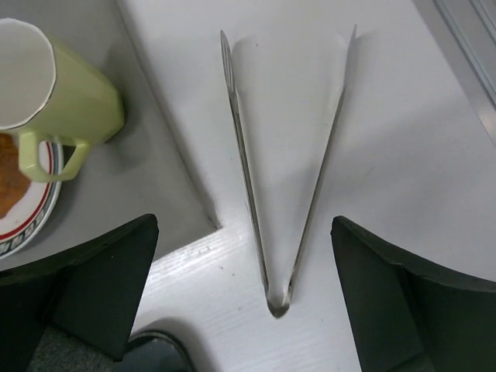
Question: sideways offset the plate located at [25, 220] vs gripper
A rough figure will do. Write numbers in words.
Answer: left twenty-four centimetres

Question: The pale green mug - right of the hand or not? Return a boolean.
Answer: false

